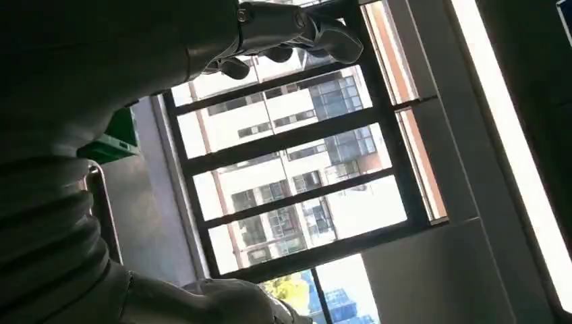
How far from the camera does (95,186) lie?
1.247ft
